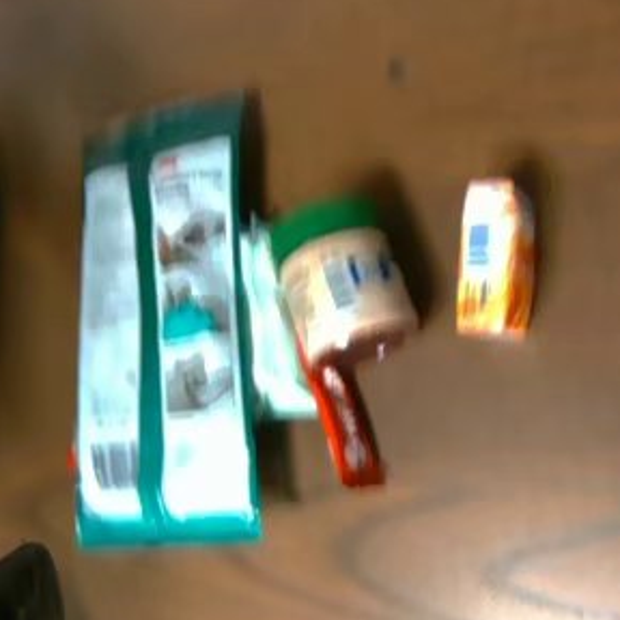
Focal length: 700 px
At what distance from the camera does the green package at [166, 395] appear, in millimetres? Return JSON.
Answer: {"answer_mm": 445}
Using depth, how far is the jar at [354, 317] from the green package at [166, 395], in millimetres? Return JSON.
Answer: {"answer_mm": 150}
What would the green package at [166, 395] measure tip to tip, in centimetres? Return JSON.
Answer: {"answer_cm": 29.4}
